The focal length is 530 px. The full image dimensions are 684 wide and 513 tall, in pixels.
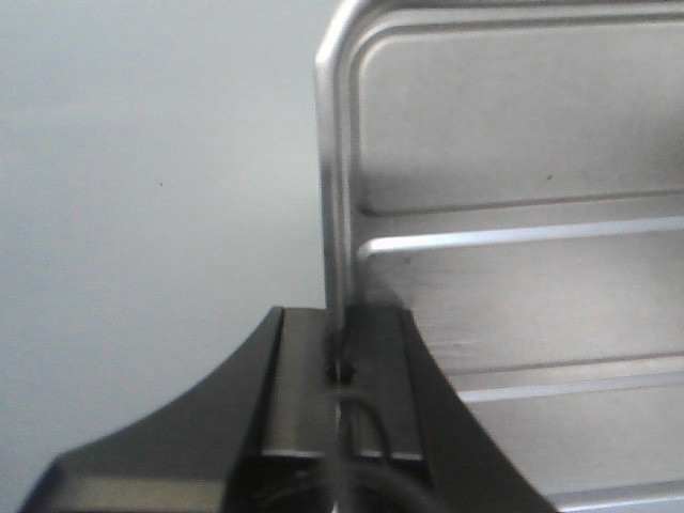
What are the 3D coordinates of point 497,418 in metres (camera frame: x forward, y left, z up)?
(0.140, -0.045, -0.049)

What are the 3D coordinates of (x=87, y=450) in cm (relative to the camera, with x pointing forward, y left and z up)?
(6.4, 2.9, -2.6)

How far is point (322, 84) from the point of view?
105 mm

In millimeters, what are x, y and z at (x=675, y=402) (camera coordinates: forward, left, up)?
(140, -92, -45)

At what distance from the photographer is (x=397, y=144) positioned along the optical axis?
0.379 feet

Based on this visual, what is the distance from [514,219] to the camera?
0.121 m

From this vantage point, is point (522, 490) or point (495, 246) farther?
point (495, 246)

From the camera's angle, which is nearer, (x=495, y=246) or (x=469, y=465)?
(x=469, y=465)

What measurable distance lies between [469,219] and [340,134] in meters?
0.037

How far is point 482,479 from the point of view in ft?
0.216

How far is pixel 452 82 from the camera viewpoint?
0.371 ft

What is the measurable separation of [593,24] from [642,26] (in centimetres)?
1.1

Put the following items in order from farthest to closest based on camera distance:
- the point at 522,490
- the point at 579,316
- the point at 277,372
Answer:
the point at 579,316, the point at 277,372, the point at 522,490

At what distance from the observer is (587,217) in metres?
0.122

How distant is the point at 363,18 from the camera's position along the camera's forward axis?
105 mm

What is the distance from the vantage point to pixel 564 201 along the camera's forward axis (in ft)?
0.406

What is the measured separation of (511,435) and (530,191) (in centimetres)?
6.7

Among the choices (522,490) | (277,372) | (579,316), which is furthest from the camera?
(579,316)

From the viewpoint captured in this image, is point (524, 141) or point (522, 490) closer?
point (522, 490)

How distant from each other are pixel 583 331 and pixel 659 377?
2.7 centimetres

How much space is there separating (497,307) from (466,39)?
6.2 cm

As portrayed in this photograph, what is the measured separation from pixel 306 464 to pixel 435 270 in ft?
0.189

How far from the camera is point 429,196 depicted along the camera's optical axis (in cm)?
11.9
